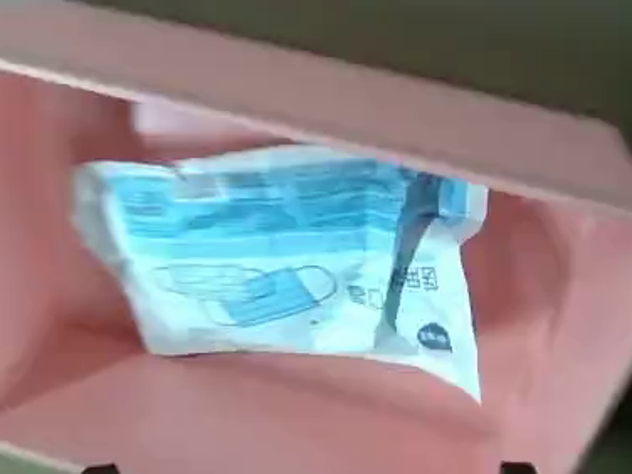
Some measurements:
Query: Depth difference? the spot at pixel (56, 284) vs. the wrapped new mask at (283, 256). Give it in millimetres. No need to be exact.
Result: about 77 millimeters
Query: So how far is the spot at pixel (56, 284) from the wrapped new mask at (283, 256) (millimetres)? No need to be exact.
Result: about 169 millimeters
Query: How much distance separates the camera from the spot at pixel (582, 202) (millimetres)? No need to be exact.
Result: about 212 millimeters
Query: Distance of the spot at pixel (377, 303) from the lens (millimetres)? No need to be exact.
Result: about 345 millimeters
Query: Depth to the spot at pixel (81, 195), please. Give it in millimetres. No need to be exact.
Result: about 369 millimeters
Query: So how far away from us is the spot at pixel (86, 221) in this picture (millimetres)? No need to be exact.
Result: about 379 millimeters
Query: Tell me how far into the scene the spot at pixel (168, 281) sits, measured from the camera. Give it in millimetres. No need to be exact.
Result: about 385 millimeters
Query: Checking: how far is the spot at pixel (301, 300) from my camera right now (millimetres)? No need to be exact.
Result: about 362 millimeters
